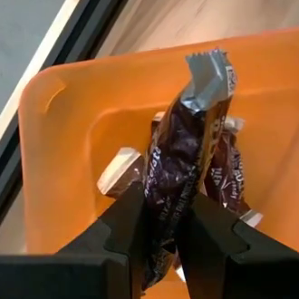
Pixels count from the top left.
* **the orange bin located at (68, 112) L/R:** Left
* **fingertip plane to the orange bin located at (68, 112):** 6.7 cm
* **range to the dark brown candy bar located at (180, 153) from gripper tips:** 3.6 cm
